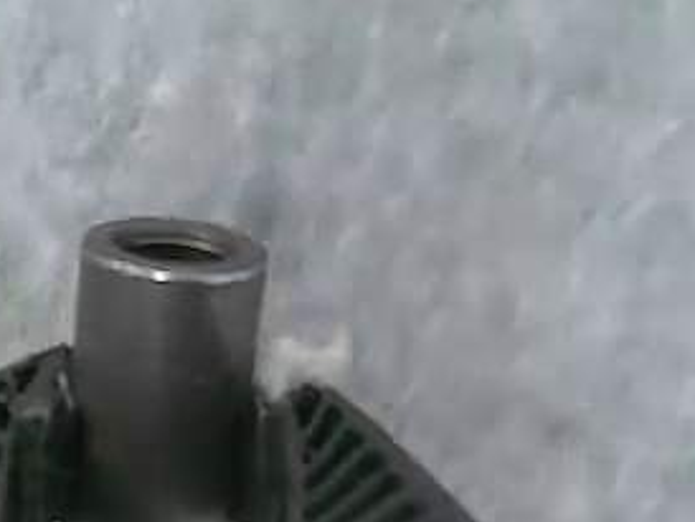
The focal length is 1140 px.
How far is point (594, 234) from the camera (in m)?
0.178
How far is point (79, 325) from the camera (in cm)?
12.2
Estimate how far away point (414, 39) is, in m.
0.177
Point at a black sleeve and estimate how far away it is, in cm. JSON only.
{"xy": [166, 356], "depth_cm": 11.6}
